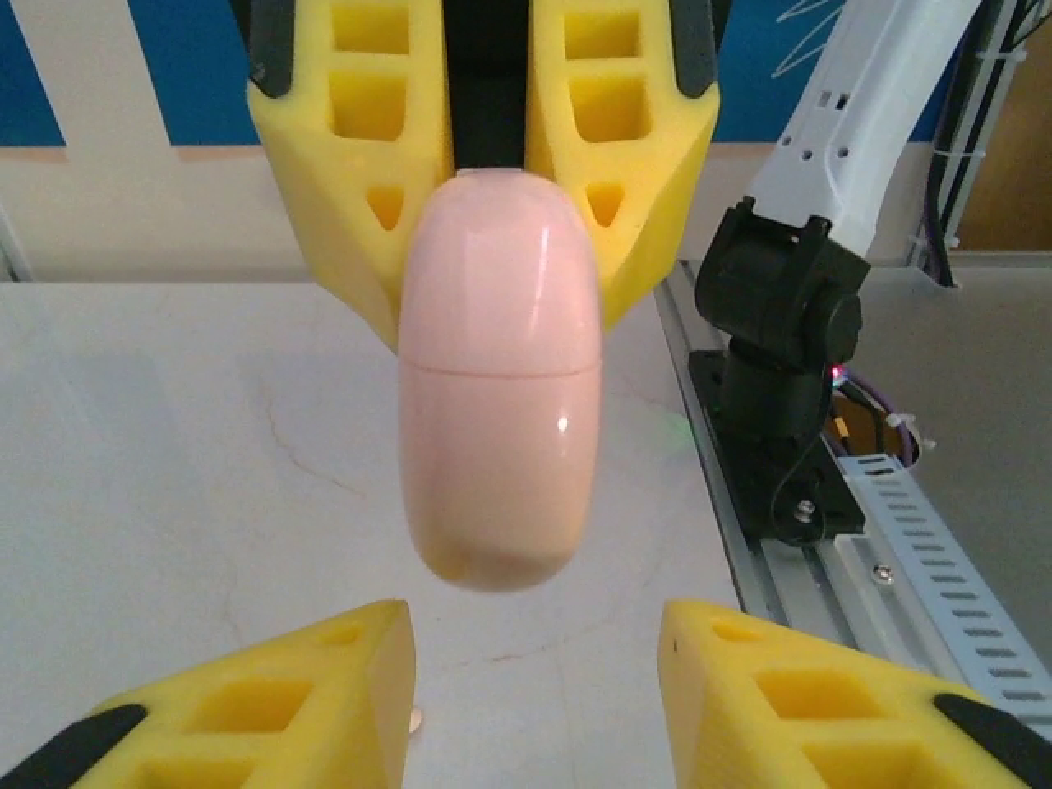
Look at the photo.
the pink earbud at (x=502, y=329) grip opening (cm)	2
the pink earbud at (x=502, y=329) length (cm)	5
